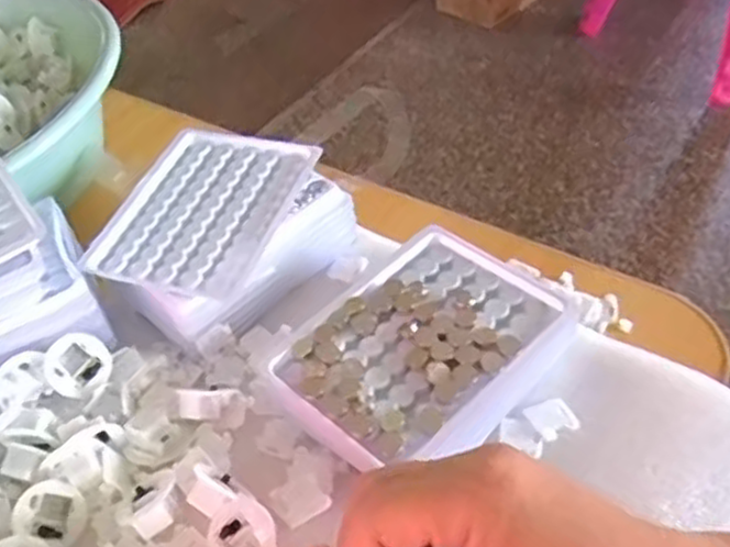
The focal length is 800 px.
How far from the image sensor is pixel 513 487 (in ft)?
0.841

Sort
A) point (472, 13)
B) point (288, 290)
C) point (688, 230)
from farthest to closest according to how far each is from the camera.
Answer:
1. point (472, 13)
2. point (688, 230)
3. point (288, 290)

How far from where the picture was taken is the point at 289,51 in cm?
228.1

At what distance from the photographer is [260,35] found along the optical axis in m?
2.209

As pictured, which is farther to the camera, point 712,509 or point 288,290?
point 288,290

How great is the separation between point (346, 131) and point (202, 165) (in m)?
1.427

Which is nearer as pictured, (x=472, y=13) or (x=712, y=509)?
(x=712, y=509)

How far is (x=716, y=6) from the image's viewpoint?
6.927 feet

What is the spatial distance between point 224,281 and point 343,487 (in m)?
0.123

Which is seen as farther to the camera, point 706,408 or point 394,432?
point 706,408

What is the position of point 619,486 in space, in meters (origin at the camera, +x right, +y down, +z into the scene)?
(0.116, 0.097, 0.370)

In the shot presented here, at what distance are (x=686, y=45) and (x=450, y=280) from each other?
183.4 centimetres

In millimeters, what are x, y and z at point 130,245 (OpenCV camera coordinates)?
(-131, -16, 443)

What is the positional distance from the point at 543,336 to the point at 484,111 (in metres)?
1.548

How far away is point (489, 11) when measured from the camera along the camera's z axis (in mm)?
2112

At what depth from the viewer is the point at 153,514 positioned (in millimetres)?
361

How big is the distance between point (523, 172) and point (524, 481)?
148.4cm

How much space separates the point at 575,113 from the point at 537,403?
5.094 ft

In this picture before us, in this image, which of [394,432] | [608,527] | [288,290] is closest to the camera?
[608,527]

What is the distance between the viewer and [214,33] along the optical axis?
218.4 centimetres

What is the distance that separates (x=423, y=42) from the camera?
7.008ft

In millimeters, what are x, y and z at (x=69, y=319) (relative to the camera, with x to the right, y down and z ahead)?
(-157, 24, 420)

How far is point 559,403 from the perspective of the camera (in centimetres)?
40.0
